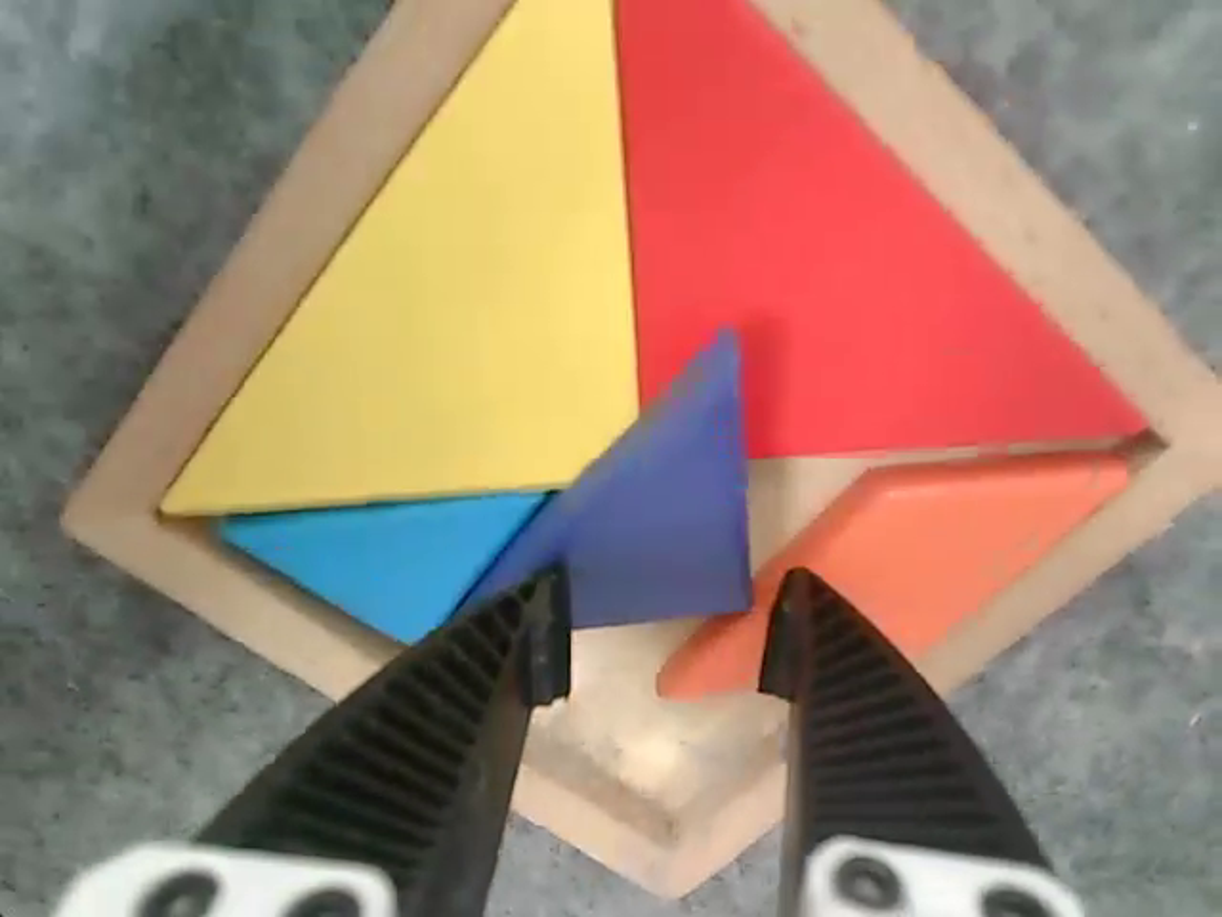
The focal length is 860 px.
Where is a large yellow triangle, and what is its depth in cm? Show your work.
Position in the image: (466, 325)
Opposite edges: (351, 232), (624, 427)
Size in the image = √((624 − 351)² + (427 − 232)²) = 335 px
Real size ≈ 4.7 cm
Distance from the camera = focal length × real size / size in the image = 860 × 4.7 / 335 = 12.1 cm
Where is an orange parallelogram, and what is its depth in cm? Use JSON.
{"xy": [898, 556], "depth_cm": 13.8}
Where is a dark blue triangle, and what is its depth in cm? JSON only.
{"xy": [659, 518], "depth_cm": 12.9}
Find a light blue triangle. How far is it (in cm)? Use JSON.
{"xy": [382, 556], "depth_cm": 14.0}
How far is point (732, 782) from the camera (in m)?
0.164
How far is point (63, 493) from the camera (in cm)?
14.1
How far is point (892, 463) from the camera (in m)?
0.136
